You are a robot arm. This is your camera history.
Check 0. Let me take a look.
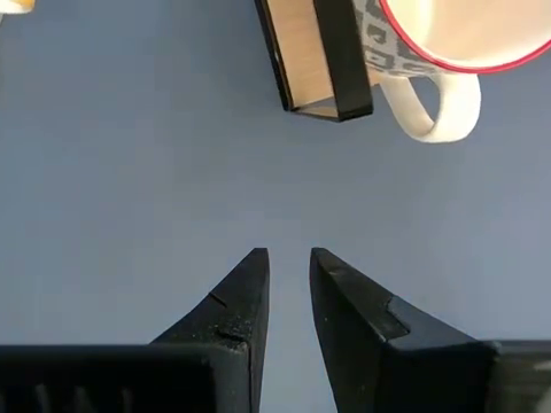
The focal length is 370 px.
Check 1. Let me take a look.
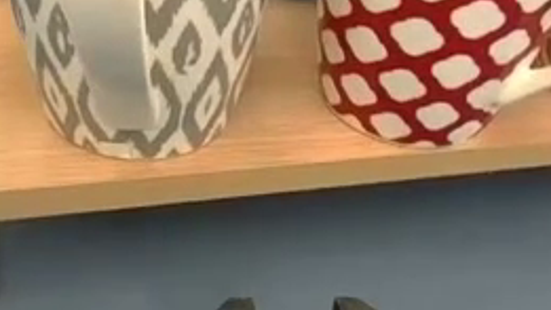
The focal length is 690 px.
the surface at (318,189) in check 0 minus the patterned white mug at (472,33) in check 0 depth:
16.1 centimetres.
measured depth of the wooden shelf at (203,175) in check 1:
22.0 centimetres.
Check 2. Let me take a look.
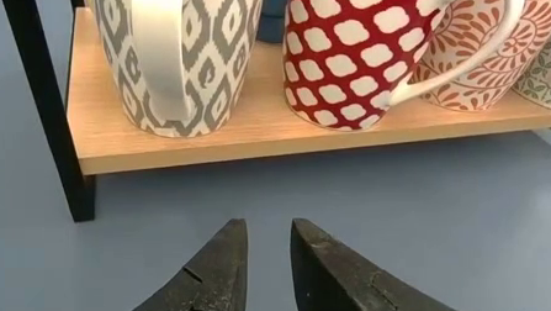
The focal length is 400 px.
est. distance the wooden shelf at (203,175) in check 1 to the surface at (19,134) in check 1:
6.1 centimetres.
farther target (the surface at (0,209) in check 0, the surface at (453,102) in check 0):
The surface at (0,209) in check 0.
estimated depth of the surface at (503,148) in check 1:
25.1 centimetres.
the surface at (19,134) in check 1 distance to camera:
22.0 centimetres.
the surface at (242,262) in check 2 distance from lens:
7.8 centimetres.
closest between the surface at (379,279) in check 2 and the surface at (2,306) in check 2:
The surface at (379,279) in check 2.
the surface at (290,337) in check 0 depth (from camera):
33.0 centimetres.
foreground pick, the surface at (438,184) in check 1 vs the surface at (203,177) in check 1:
The surface at (203,177) in check 1.
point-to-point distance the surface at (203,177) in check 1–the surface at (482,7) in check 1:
9.8 centimetres.
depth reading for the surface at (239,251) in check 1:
25.2 centimetres.
